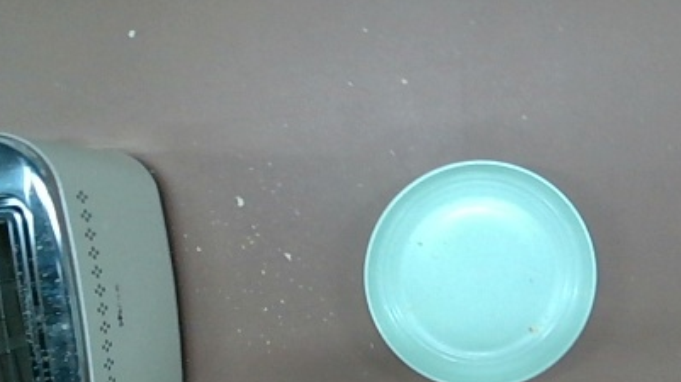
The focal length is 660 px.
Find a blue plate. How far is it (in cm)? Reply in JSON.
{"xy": [481, 257], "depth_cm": 58.1}
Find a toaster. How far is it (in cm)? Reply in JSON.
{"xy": [46, 228], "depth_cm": 42.1}
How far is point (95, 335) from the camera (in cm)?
44.7
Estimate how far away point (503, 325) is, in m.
0.586
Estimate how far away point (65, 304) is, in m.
0.426
